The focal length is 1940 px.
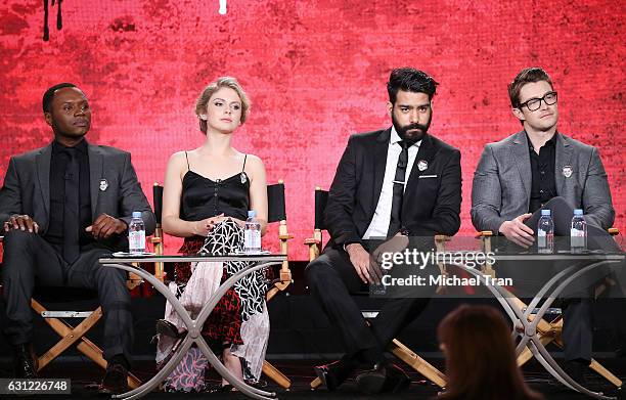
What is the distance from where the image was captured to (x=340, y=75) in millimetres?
12141

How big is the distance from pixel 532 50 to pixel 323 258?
3.35 meters

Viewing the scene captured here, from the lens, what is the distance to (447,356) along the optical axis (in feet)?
12.7

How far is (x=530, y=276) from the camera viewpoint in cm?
905

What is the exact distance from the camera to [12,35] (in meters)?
12.1

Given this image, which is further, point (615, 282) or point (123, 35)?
point (123, 35)

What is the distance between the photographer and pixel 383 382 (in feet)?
27.1

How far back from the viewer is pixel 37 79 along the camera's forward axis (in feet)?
39.7

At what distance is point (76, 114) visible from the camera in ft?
32.6

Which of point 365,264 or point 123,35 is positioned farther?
point 123,35

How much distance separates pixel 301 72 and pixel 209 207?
262cm

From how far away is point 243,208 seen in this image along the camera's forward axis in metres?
9.81

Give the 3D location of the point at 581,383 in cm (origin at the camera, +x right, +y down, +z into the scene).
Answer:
(114, 78, 827)

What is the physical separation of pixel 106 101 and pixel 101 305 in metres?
3.63

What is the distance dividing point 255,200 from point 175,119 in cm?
242

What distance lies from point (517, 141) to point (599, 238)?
1435 millimetres

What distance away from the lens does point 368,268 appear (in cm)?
890

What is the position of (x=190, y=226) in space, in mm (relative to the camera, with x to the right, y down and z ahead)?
(-589, 128, 9344)

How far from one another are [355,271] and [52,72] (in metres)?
3.63

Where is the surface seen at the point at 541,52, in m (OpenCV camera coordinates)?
(1.41, -0.91, 11.91)

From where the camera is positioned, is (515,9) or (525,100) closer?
(525,100)
